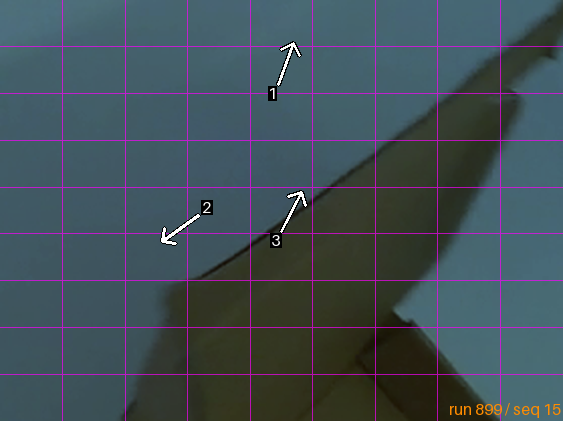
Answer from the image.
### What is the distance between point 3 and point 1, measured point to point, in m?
0.092

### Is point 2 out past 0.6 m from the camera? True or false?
False

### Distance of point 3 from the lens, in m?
0.380

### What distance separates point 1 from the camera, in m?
0.425

